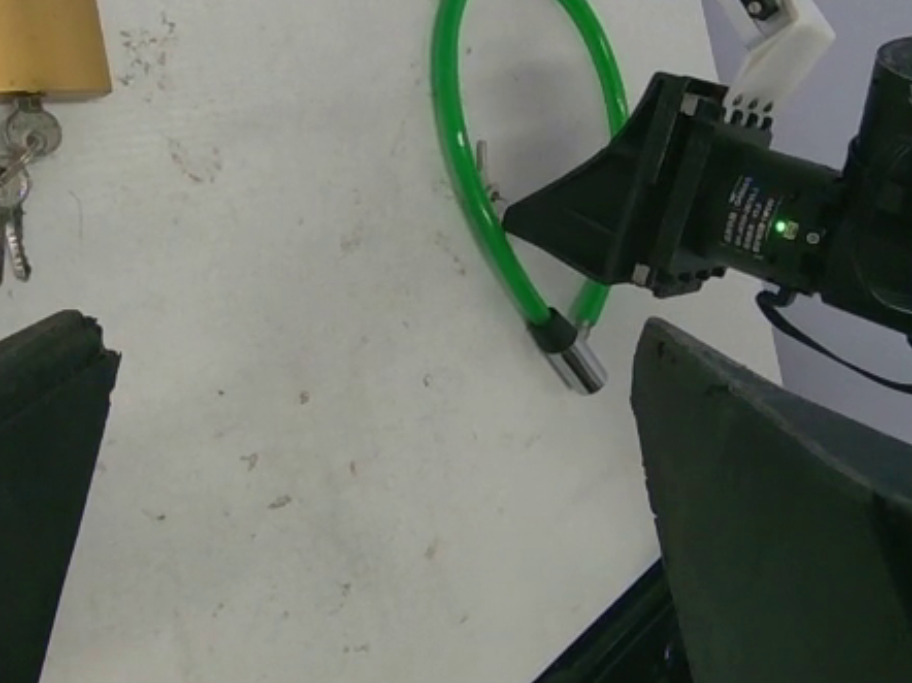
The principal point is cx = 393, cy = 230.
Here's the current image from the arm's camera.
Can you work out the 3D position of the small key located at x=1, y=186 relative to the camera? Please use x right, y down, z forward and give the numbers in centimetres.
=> (-13.6, -1.5, 30.7)
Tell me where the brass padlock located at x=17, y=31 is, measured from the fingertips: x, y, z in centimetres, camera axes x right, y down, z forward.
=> (-12.4, -8.5, 15.5)
